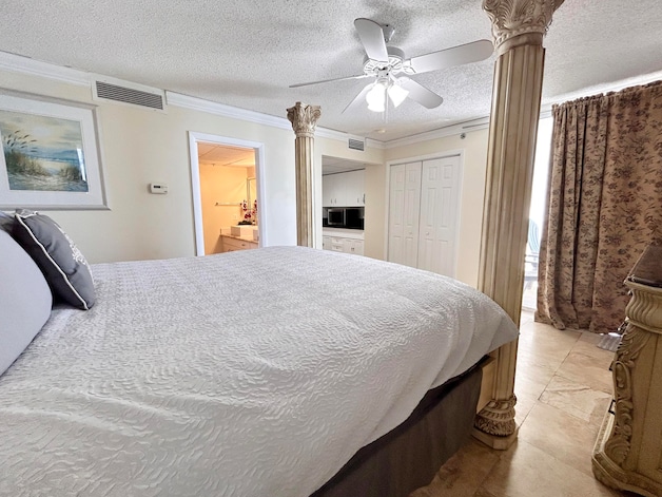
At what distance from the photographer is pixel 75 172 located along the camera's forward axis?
2328 millimetres

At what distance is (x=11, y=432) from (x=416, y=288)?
3.89 ft

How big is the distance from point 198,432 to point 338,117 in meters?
3.59

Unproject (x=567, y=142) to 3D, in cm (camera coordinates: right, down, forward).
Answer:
(231, -103, 273)

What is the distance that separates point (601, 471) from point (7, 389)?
6.96ft

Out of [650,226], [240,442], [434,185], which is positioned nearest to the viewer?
[240,442]

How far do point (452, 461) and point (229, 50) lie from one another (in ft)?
9.62

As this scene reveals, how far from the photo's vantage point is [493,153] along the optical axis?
1.32m

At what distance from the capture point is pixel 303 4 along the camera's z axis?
1582mm

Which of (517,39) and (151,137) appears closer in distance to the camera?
(517,39)

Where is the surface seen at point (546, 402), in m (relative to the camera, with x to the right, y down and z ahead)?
(1.38, 0.99, 1.77)

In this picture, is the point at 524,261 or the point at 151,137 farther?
the point at 151,137

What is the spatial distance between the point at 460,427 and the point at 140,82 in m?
3.52

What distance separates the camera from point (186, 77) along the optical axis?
2.42 meters

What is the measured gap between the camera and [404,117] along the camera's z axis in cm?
347

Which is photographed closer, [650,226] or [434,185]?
[650,226]

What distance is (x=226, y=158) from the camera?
187 inches

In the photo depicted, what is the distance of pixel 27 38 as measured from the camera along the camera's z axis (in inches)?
72.1

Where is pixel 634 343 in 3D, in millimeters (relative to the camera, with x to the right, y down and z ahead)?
(1237, 389, 1137)

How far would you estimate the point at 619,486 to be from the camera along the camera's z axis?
1200mm

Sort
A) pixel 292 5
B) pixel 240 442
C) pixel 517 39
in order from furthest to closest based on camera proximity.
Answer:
pixel 292 5 > pixel 517 39 > pixel 240 442

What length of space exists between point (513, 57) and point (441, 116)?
2.46 m

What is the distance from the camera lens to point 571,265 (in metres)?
2.77
